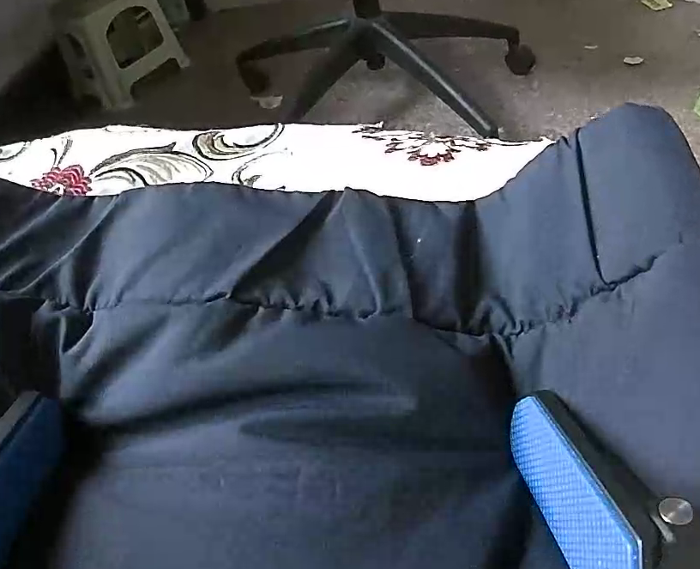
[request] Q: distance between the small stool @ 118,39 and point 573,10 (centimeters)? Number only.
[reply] 131.3
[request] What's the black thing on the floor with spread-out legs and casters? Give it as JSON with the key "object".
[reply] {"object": "swivel chair base"}
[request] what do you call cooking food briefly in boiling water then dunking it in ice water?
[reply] Blanching
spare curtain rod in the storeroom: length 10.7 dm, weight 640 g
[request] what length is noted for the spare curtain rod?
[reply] 10.7 dm
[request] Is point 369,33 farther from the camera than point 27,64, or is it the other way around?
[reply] point 27,64
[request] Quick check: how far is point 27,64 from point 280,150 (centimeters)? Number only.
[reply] 142.3
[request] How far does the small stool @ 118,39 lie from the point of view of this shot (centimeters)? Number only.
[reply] 119.9
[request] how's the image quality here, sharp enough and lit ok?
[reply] It's a bit soft, with the pale areas near blown out and the background dimmer, but still readable.
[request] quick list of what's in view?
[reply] Dark navy fabric with a gathered seam, white floral cloth, a black wheeled chair base, a small pale stool, and two blue-padded gripper fingers.
